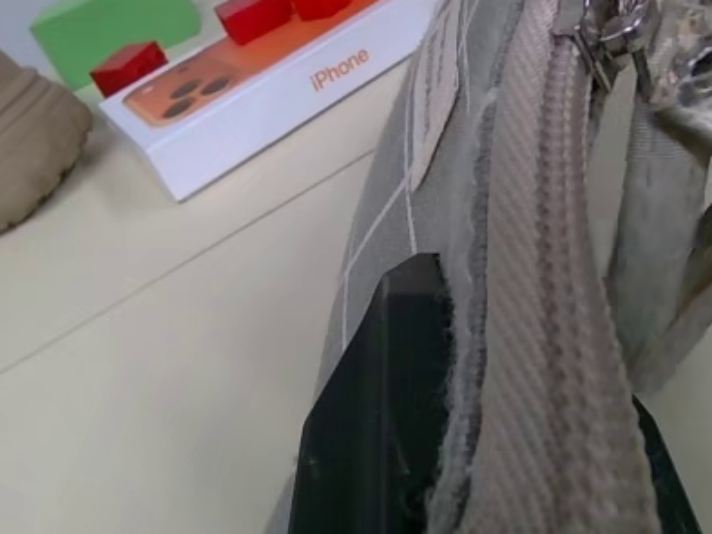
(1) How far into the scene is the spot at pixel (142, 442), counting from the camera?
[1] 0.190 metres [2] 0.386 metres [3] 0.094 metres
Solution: [1] 0.190 metres
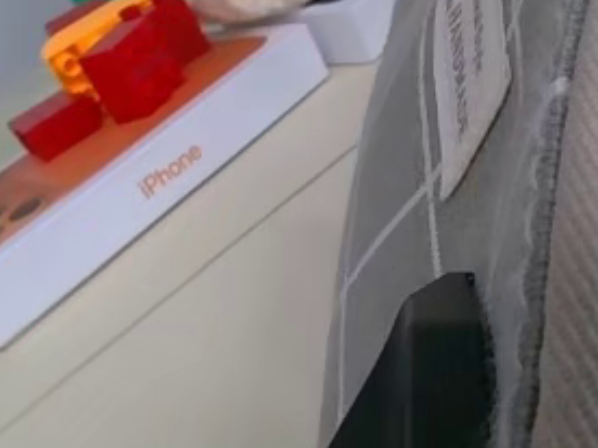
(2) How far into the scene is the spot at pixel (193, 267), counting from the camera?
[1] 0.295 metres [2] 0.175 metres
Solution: [1] 0.295 metres
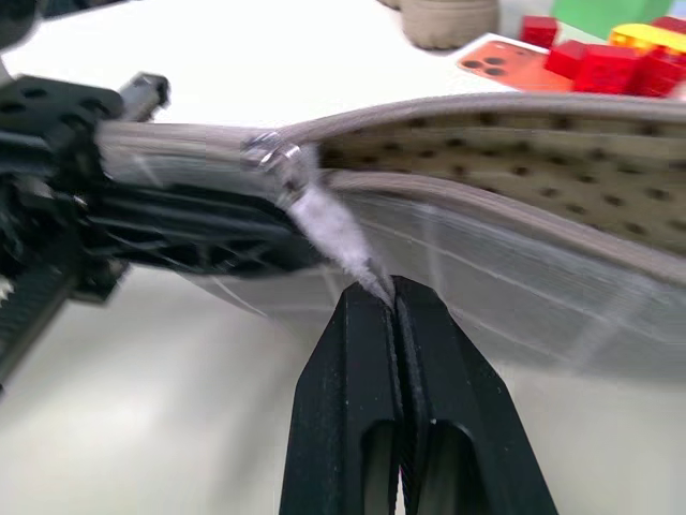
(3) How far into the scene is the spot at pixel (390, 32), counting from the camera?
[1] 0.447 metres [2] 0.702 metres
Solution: [1] 0.447 metres
